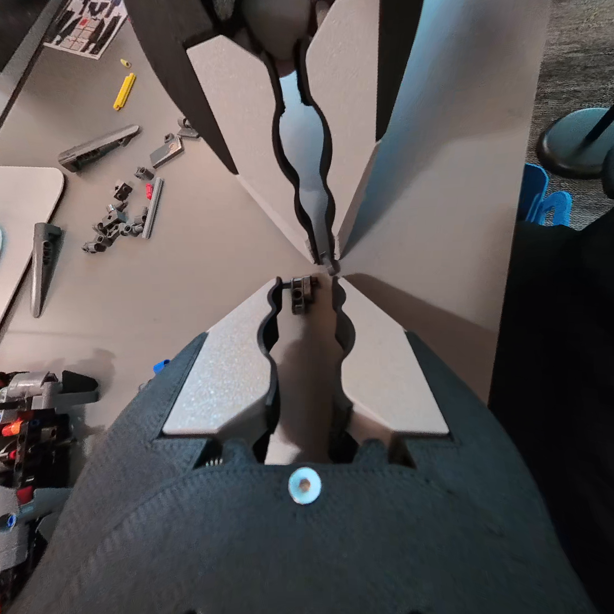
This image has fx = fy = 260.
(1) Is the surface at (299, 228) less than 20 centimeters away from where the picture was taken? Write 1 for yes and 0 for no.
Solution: 1
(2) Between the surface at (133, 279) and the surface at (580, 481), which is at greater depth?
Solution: The surface at (133, 279).
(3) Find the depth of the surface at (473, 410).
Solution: About 6.7 centimeters.
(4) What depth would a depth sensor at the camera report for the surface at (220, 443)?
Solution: About 6.3 centimeters.
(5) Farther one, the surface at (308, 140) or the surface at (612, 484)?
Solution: The surface at (308, 140).
